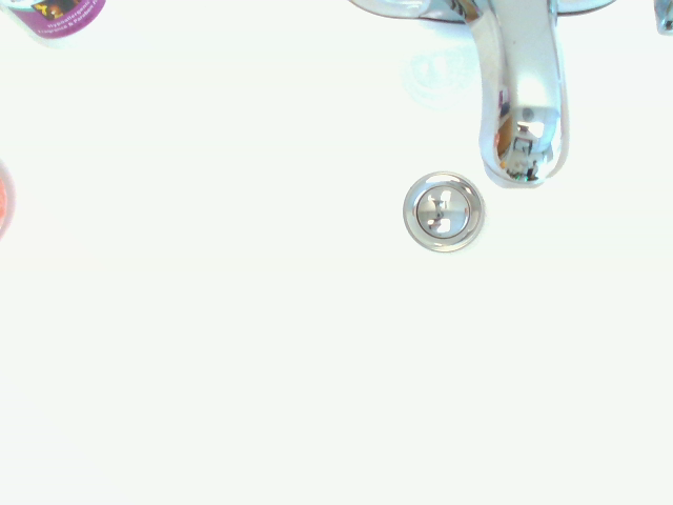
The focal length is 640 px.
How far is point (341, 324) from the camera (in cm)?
48.0
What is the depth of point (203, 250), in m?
0.489
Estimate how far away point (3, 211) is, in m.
0.496
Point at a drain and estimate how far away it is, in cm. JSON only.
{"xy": [444, 211], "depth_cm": 47.7}
